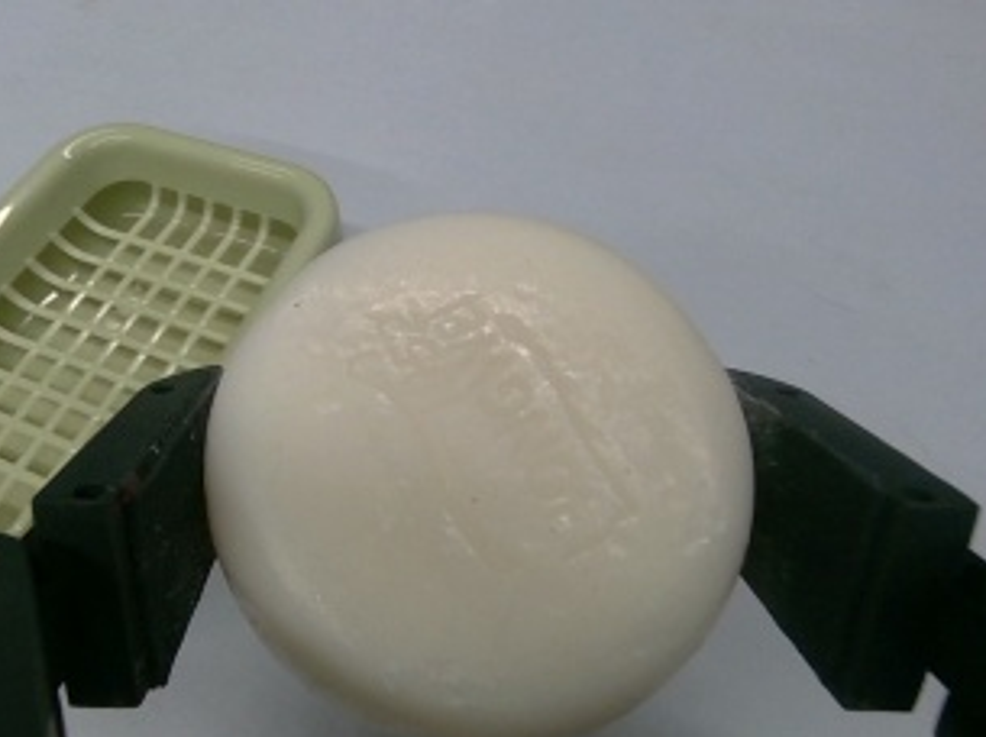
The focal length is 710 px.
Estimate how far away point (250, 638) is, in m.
0.149
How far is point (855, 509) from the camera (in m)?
0.070
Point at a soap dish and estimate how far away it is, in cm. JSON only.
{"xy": [95, 295], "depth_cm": 18.0}
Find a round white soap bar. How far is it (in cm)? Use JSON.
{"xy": [480, 444], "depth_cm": 7.6}
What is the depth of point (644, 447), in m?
0.076
